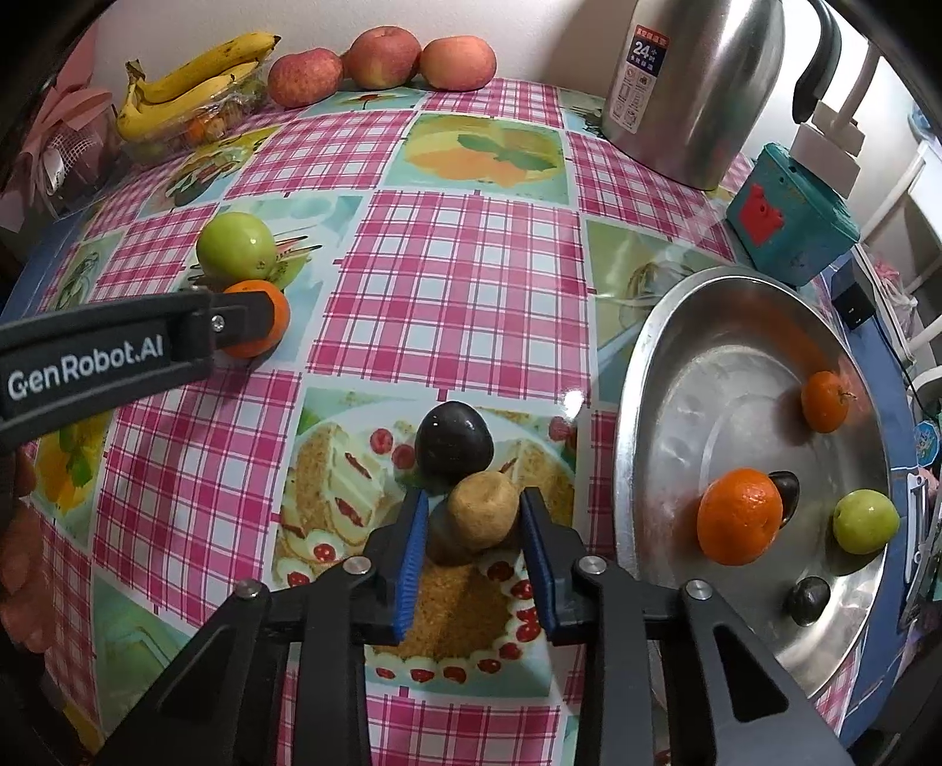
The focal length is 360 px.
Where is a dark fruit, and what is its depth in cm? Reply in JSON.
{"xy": [453, 437], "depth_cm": 11.9}
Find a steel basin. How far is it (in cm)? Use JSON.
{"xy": [724, 355], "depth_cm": 15.8}
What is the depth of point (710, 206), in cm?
21.2
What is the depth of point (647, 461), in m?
0.136
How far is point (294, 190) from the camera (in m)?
0.186
